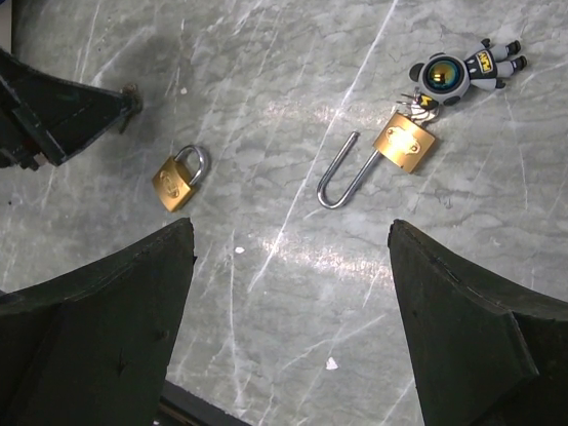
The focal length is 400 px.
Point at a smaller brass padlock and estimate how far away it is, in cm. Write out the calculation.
Pixel: (173, 184)
Edge pixels: (160, 200), (203, 150)
Span in pixels = √((203 − 160)² + (200 − 150)²) = 66 px
Actual span ≈ 5.7 cm
Depth = focal length × actual span / span in pixels = 400 × 5.7 / 66 = 34.5 cm
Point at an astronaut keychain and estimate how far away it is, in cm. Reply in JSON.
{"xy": [447, 76], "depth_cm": 21.9}
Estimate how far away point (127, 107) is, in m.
0.34
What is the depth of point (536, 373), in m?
0.06
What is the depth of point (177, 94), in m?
0.35
